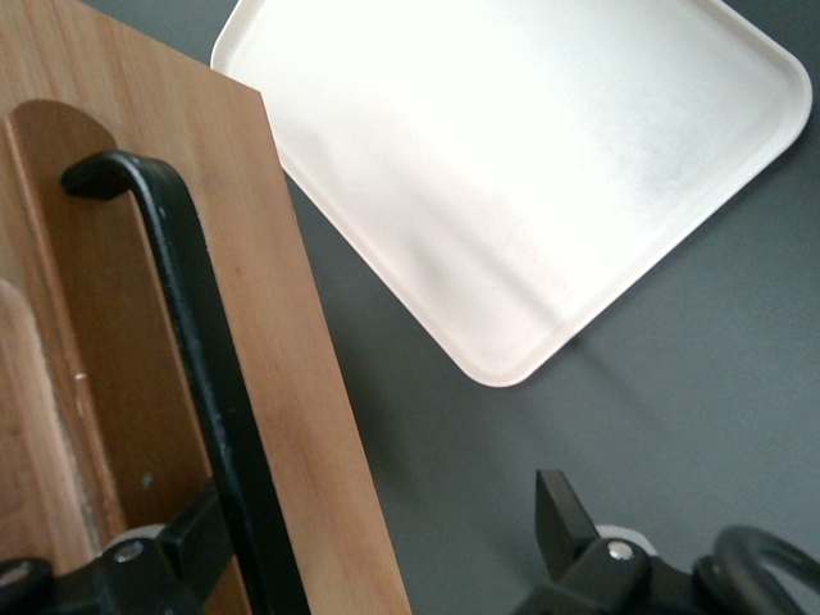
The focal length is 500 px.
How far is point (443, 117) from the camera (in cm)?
35.6
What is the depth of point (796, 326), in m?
0.287
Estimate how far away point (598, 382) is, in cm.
33.3
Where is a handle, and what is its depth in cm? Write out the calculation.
Location: (104, 176)
Edge pixels: (108, 151), (300, 578)
Apparent size = √((300 − 108)² + (578 − 151)²) = 468 px
Physical size ≈ 11.7 cm
Distance from the camera = focal length × physical size ÷ apparent size = 500 × 11.7 ÷ 468 = 12.5 cm
